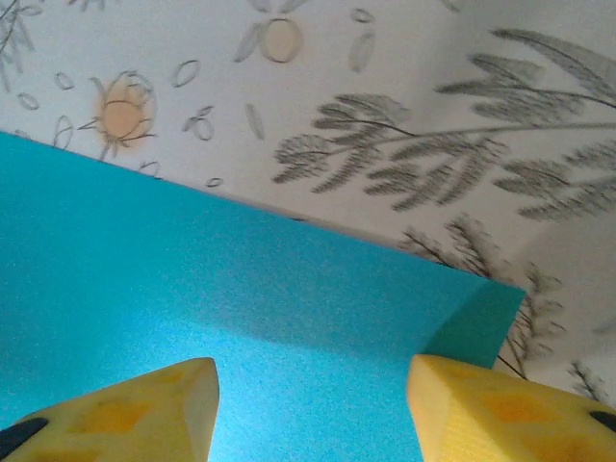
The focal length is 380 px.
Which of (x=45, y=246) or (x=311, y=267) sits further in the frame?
(x=45, y=246)

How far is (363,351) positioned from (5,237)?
0.121 metres

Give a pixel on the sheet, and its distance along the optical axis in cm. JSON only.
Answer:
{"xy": [241, 289], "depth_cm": 10.0}

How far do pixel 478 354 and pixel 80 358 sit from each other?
0.124 m

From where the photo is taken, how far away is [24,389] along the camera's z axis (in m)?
0.140

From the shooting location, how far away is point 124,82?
0.098 meters

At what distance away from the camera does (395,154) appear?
3.21 inches

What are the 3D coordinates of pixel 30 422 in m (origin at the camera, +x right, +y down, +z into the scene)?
(-0.047, 0.032, 0.062)

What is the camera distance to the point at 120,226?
108 millimetres

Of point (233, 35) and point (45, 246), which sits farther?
point (45, 246)

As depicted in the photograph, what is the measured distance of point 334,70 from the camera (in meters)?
0.081

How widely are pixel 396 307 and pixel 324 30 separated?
0.209 ft

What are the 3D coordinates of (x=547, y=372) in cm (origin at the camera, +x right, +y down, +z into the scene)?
(5.3, 3.1, 8.3)

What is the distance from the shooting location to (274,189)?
0.302 ft

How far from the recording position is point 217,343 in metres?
0.107

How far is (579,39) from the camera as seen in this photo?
0.220ft

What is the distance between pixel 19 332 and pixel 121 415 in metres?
0.095

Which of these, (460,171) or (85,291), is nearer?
(460,171)
